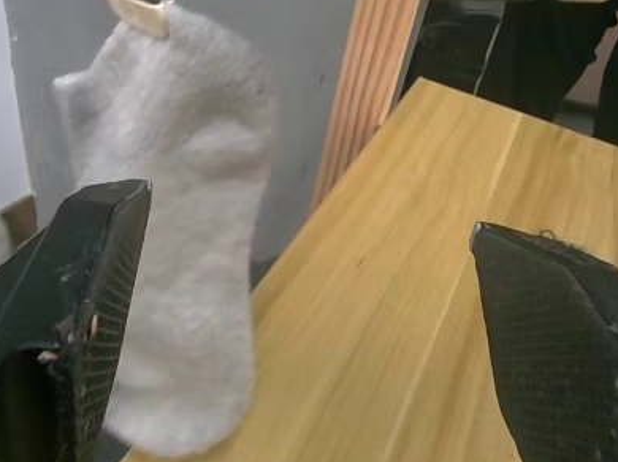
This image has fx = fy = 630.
[INFO] point [496, 252] range from camera: 100 mm.
[INFO] point [537, 374] camera distance: 85 mm.
[INFO] estimated 3D distance, point [537, 374] to point [496, 252]: 21 mm.
